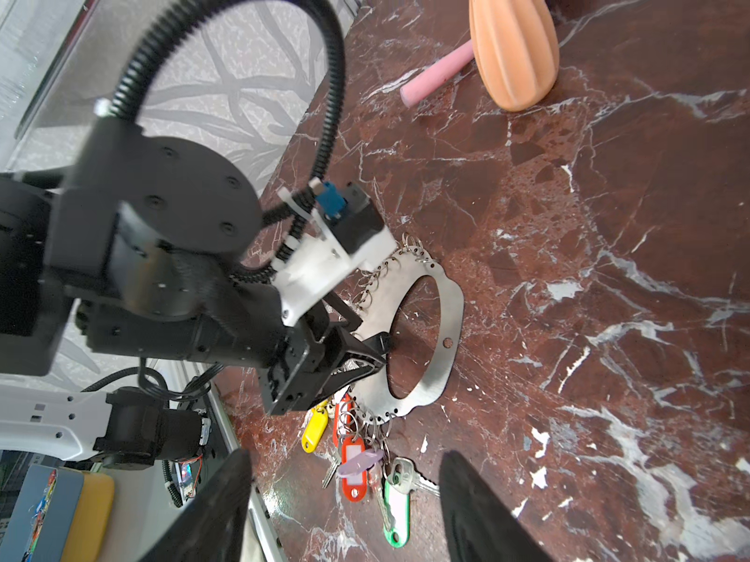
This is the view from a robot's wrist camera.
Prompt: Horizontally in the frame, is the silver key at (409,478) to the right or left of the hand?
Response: right

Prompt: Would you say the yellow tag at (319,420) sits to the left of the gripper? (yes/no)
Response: yes

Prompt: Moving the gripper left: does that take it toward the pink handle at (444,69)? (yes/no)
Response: no

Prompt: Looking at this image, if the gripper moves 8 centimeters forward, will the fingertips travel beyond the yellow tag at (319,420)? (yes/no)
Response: no

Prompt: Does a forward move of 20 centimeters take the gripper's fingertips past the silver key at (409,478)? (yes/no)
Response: yes

